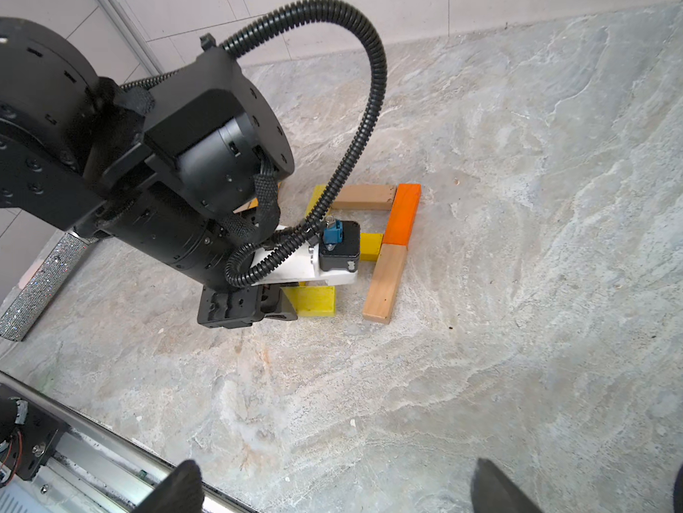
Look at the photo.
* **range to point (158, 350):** 17 inches.
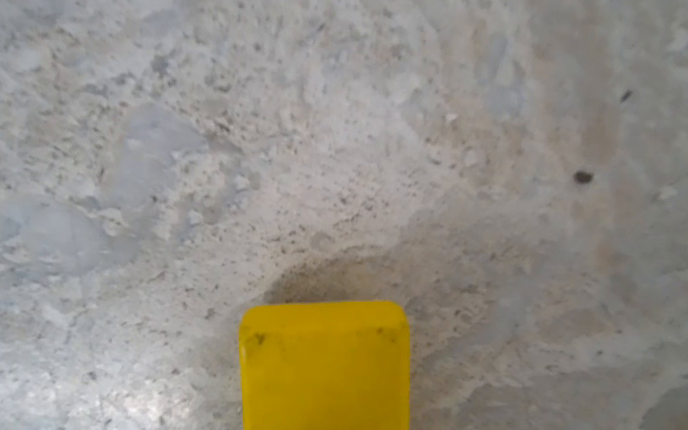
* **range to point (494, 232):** 4 inches.
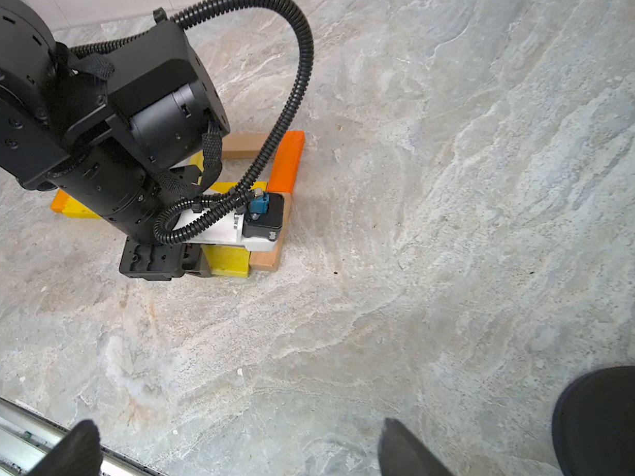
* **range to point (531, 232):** 15 inches.
